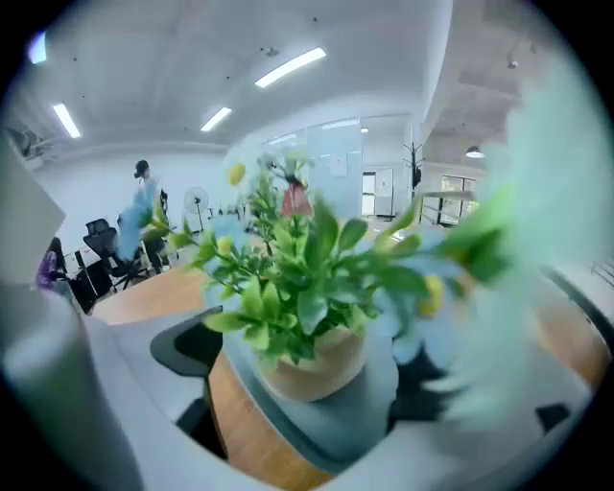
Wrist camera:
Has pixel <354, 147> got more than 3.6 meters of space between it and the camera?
No.
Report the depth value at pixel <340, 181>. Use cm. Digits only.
278
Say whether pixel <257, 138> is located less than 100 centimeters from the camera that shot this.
No.
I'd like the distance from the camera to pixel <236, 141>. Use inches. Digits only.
154
